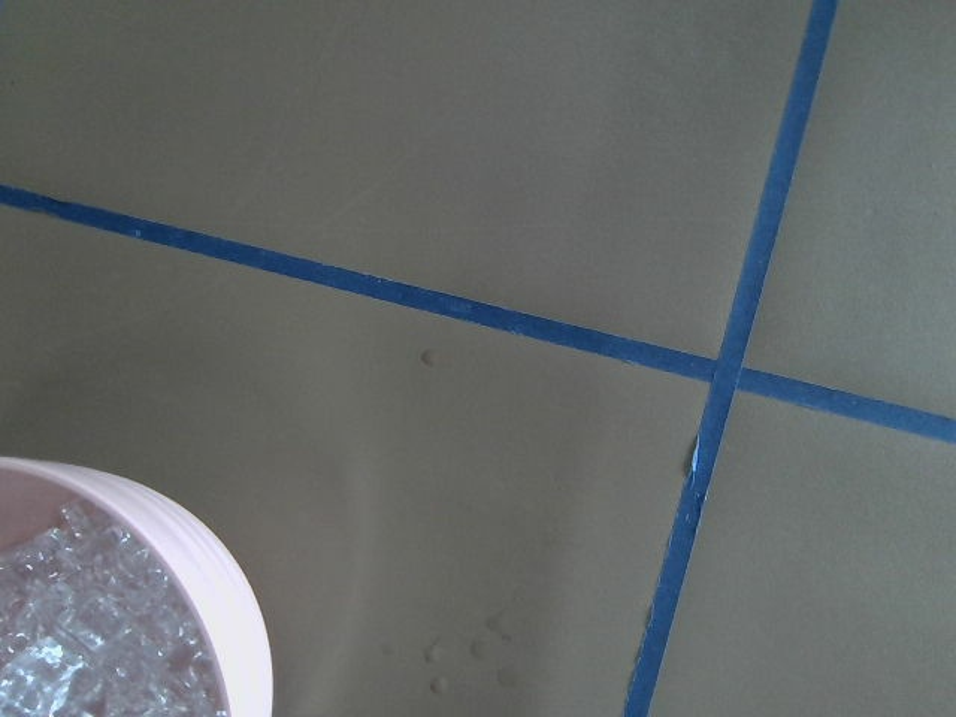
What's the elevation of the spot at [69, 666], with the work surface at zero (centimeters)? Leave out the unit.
6
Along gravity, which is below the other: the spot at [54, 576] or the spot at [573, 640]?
spot at [573, 640]
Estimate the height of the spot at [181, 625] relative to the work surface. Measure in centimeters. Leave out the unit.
5
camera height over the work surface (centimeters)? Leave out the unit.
31
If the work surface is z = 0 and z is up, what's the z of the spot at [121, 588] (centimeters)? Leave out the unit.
5
